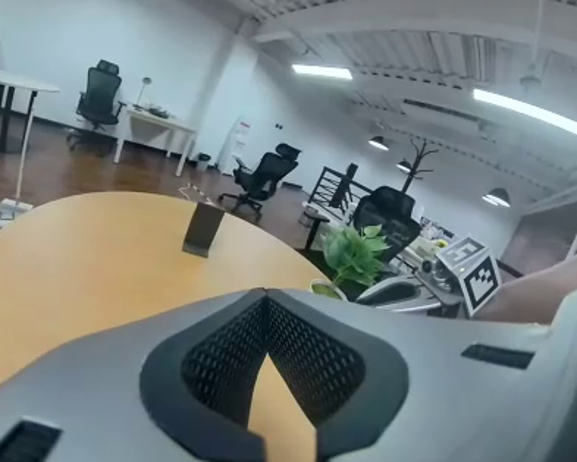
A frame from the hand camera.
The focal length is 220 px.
- distance from camera to the spot at (126, 101), in m? Return JSON.
- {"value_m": 2.58}
- How far away from the viewer does the spot at (173, 135) sit, in m? Return JSON.
- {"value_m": 3.41}
- the spot at (347, 272) vs the spot at (335, 134), which is further away
Return JSON.
- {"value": "spot at (335, 134)"}
- Compare the depth of the spot at (113, 72) and the spot at (367, 25); which is closer to the camera? Return JSON.
- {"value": "spot at (367, 25)"}
- How far is the spot at (187, 81) from me, looking through this camera, in m? Return JSON.
- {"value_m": 2.97}
- Tell me the distance between the spot at (367, 25) and the spot at (113, 72). (Unit: m) Return JSON.
- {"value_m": 3.38}
- Using depth, how far is the spot at (173, 135) from the spot at (187, 81), in m? Return JSON.
- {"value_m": 1.01}
